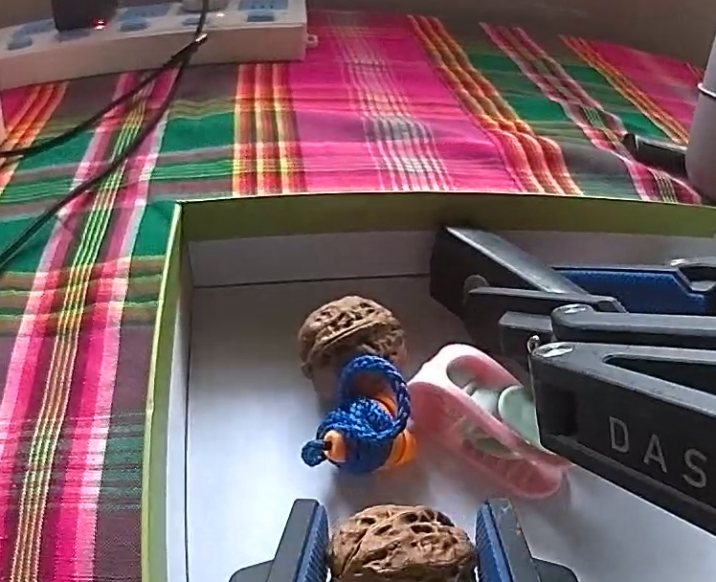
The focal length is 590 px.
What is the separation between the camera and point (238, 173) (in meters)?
0.25

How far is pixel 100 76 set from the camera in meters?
0.34

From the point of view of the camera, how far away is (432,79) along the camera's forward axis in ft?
1.16

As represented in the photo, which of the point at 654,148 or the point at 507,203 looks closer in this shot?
the point at 507,203

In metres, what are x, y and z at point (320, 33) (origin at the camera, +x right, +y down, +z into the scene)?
(-0.030, -0.189, 0.404)

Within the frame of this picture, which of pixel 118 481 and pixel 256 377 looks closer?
pixel 118 481

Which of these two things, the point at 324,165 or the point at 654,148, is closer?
the point at 324,165

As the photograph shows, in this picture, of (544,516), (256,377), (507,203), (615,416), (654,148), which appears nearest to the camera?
(615,416)

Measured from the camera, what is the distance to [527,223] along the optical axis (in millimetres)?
195

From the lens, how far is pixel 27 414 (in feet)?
0.51

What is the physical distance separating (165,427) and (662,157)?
0.30 metres

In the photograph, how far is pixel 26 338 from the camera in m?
0.17

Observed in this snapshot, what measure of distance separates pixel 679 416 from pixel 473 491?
8.6cm

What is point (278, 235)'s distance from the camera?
186mm

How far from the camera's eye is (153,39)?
1.095ft

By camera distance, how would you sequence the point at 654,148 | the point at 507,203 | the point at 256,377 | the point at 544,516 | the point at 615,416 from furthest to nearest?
the point at 654,148
the point at 507,203
the point at 256,377
the point at 544,516
the point at 615,416

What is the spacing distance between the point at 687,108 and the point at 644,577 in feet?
1.28

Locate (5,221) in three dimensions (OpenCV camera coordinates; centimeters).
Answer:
(-15.2, -3.4, 22.1)

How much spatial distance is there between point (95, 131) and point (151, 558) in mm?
251

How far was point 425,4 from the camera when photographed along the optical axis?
1.642 ft

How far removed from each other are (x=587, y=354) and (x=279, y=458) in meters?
0.09

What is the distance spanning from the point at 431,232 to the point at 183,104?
181 mm

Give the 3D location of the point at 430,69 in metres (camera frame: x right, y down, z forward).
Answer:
(0.045, -0.146, 0.367)
